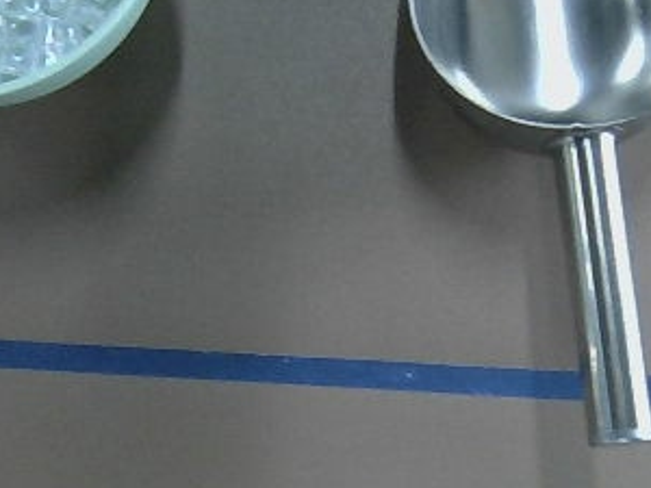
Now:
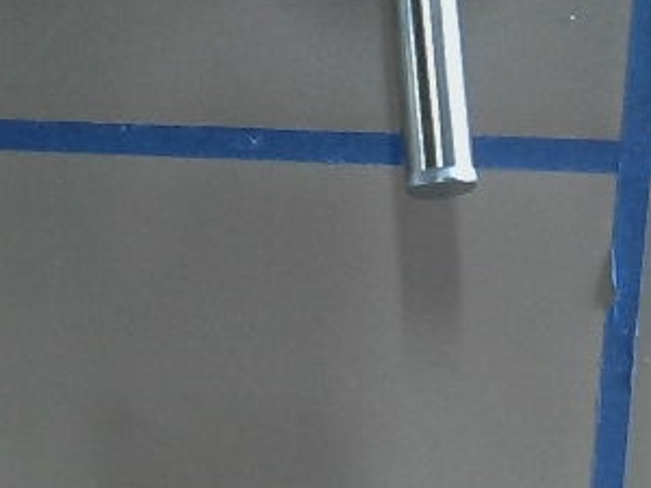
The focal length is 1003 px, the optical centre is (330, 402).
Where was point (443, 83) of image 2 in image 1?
[624, 354]
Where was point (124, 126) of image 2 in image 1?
[286, 358]
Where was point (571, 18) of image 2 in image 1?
out of view
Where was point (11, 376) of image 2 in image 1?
out of view
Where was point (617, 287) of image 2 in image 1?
out of view
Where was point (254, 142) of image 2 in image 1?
[408, 375]
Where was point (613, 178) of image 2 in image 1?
out of view
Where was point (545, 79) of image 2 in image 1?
out of view
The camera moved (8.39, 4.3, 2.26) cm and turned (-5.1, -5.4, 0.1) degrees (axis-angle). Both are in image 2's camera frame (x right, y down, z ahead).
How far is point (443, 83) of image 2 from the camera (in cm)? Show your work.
In image 1: (624, 354)
Lens distortion: small
Without the rotation = (624, 354) rotated by (5.1, 5.4, -0.1) degrees = (733, 260)
Disparity in x = 733 − 443 = 290 px
Pixels from centre = 733 − 330 = 403 px
Depth = (focal length × move right − pixels from centre × move ahead) / disparity = (1003 × 8.39 − 403 × 2.26) / 290 = (8415.17 − 910.78) / 290 = 7504.39 / 290 = 25.9 cm
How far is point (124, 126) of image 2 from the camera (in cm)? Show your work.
In image 1: (286, 358)
Lens distortion: small
Without the rotation = (286, 358) rotated by (5.1, 5.4, -0.1) degrees = (381, 268)
Disparity in x = 381 − 124 = 257 px
Pixels from centre = 381 − 330 = 51 px
Depth = (focal length × move right − pixels from centre × move ahead) / disparity = (1003 × 8.39 − 51 × 2.26) / 257 = (8415.17 − 115.26) / 257 = 8299.91 / 257 = 32.3 cm
